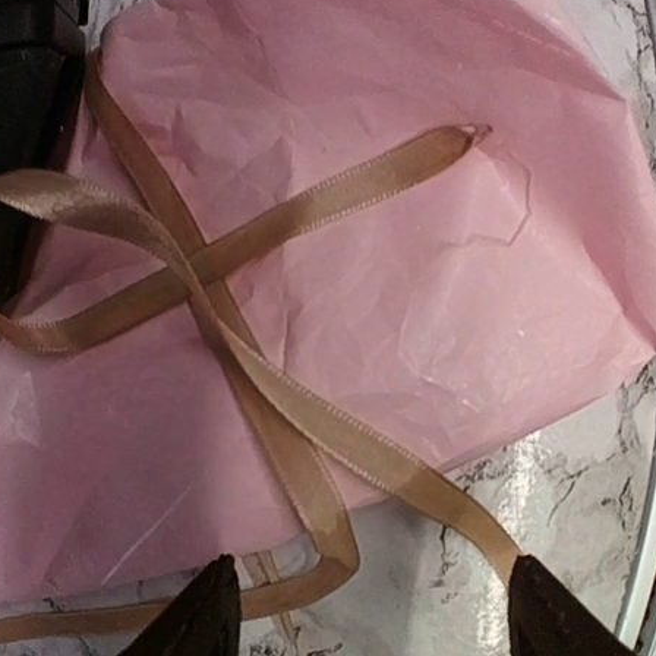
Measured directly from the gripper's fingertips, is the tan ribbon near (297, 426) more than 71 mm away? Return a boolean.
Answer: False
State which way the pink paper near (470, 309) must move sideways for it to be horizontally centred in the photo.
Answer: left
Which way in the image, up or down, should the robot move the pink paper near (470, 309) to put it at the tan ribbon near (297, 426)?
Answer: down
